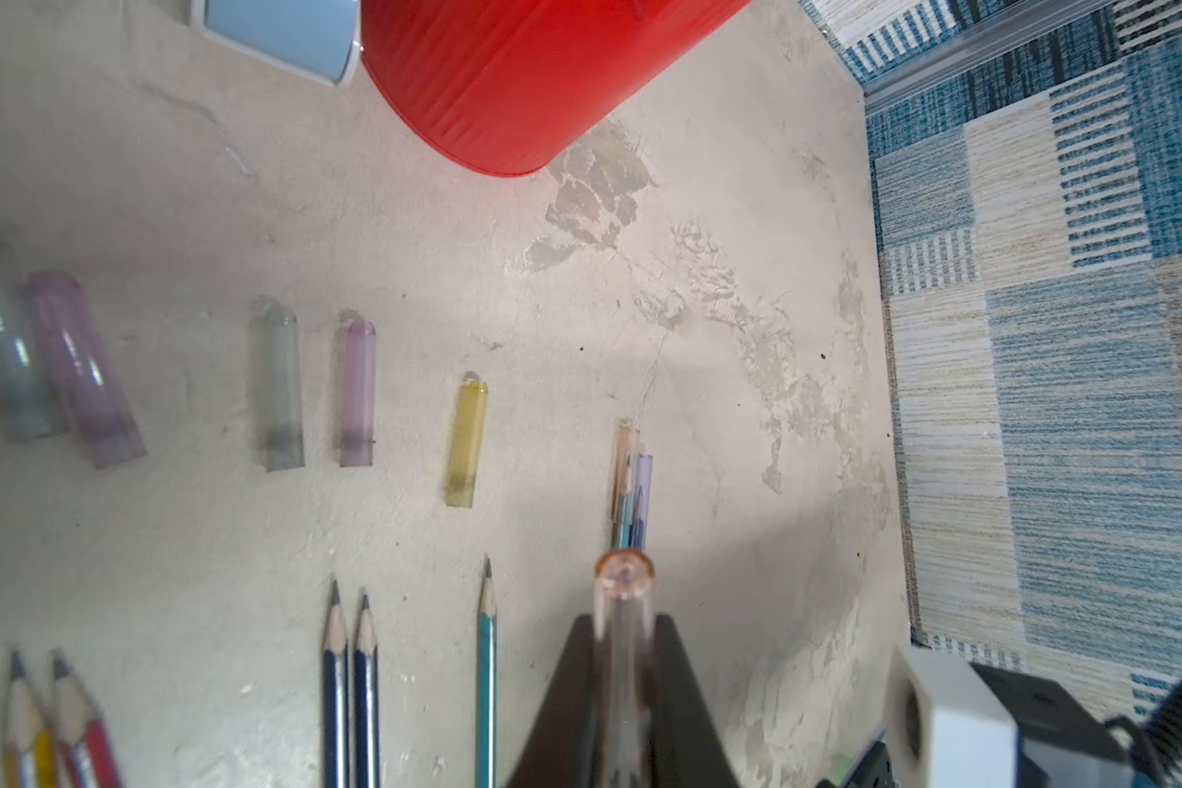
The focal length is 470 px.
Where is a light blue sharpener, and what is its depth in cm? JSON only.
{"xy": [289, 17], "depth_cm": 12.9}
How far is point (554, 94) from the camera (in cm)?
16.1
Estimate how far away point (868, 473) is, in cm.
50.9
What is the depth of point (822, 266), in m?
0.48
